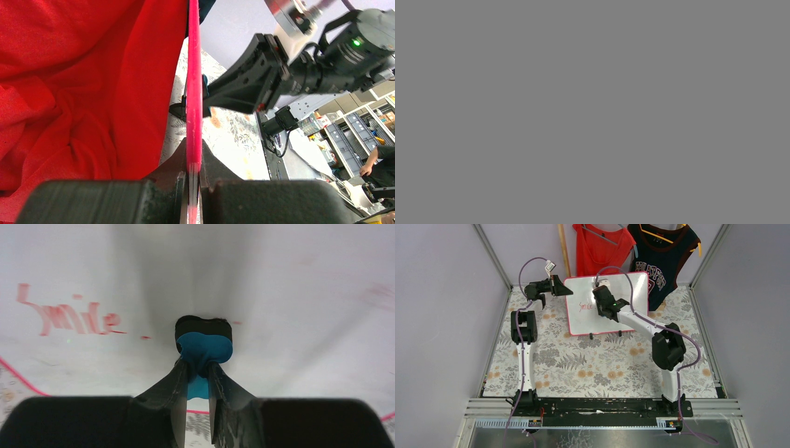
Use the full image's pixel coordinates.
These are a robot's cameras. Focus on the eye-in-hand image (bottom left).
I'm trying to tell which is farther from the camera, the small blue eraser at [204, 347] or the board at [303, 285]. the small blue eraser
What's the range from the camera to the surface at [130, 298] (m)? approximately 0.123 metres
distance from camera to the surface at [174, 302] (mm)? approximately 122 millimetres
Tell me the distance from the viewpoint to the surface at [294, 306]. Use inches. approximately 4.5 inches
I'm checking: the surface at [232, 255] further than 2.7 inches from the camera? yes
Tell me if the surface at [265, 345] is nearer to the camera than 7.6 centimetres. no
